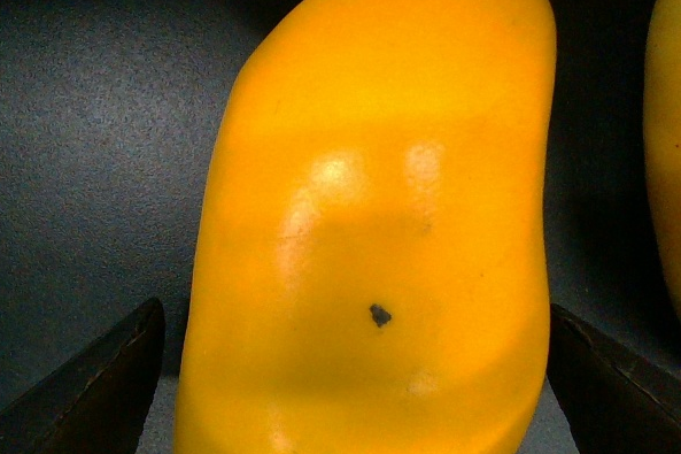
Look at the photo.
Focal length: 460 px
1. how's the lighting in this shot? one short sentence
there are bright glare spots on the shiny surface, while the background is pretty dark.
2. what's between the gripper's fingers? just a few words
a shiny yellow-orange object
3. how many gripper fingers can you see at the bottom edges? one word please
two
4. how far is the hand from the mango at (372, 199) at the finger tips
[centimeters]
4.4 cm
